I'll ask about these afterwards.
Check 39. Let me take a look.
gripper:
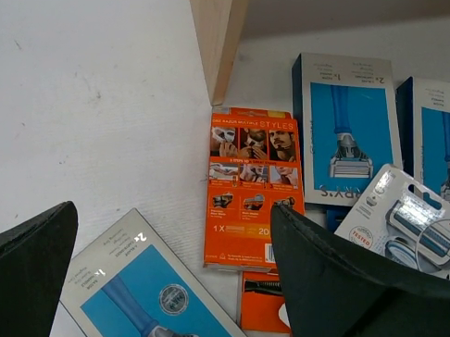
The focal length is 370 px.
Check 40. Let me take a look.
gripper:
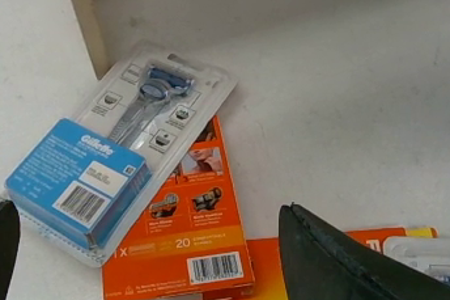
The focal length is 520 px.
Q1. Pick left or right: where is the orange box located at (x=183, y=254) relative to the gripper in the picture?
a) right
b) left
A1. a

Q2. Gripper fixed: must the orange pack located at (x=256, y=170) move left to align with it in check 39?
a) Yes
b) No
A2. a

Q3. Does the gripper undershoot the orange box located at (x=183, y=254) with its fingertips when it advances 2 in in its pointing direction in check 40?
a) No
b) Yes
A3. b

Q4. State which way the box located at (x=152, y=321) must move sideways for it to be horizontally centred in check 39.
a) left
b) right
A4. b

